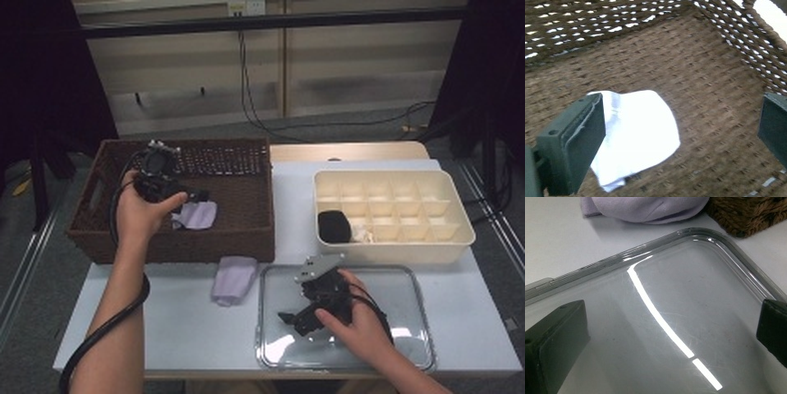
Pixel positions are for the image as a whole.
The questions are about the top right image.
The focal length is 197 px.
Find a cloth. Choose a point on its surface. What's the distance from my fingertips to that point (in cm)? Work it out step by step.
Where the fingertips would meet: pixel (679, 104), depth: about 11.4 cm
Cloth: pixel (638, 132), depth: about 19.9 cm
Forward = object depth - fingertip depth = 19.9 - 11.4 = 8.5 cm
Right of the fingertips: about -3.4 cm
Down from the fingertips: about 3.4 cm
Straight-line distance = sqrt(forward^2 + right^2 + down^2) = sqrt(8.5^2 + (-3.4)^2 + 3.4^2) = 9.8 cm
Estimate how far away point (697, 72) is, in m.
0.25
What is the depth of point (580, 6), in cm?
20.3
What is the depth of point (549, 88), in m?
0.22
